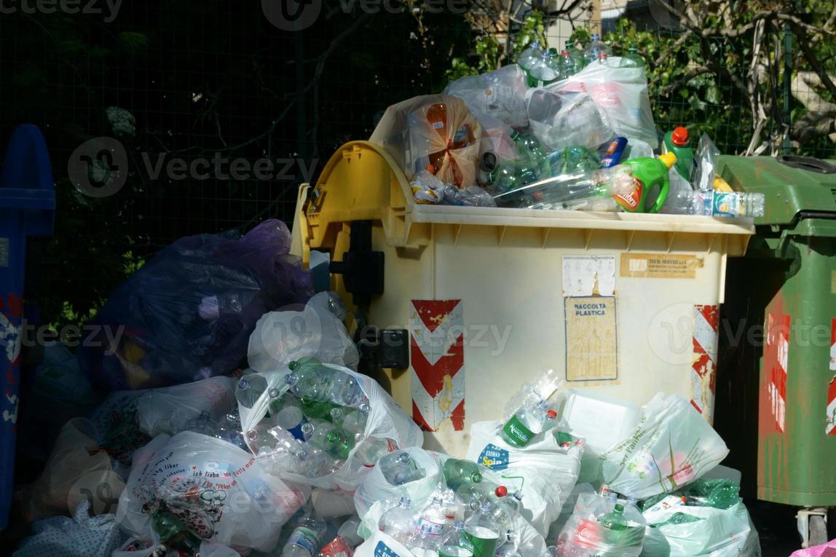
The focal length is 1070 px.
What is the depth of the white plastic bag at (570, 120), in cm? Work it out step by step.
Endpoints: (528, 126), (610, 126)
Physical size ≈ 34.2 cm
Size in pixels = 610 − 528 = 82 px
Distance = focal length × physical size / size in pixels = 1070 × 34.2 / 82 = 446.3 cm
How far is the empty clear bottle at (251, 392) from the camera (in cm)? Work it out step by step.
Endpoints: (250, 373), (250, 408)
Physical size ≈ 12.2 cm
Size in pixels = 408 − 373 = 35 px
Distance = focal length × physical size / size in pixels = 1070 × 12.2 / 35 = 373.0 cm
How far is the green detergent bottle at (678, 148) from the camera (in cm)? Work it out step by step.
Endpoints: (677, 126), (691, 182)
Physical size ≈ 24.6 cm
Size in pixels = √((691 − 677)² + (182 − 126)²) = 58 px
Distance = focal length × physical size / size in pixels = 1070 × 24.6 / 58 = 453.8 cm
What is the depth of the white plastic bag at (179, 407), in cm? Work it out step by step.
Endpoints: (137, 416), (234, 396)
Physical size ≈ 37.2 cm
Size in pixels = √((234 − 137)² + (416 − 396)²) = 99 px
Distance = focal length × physical size / size in pixels = 1070 × 37.2 / 99 = 402.1 cm
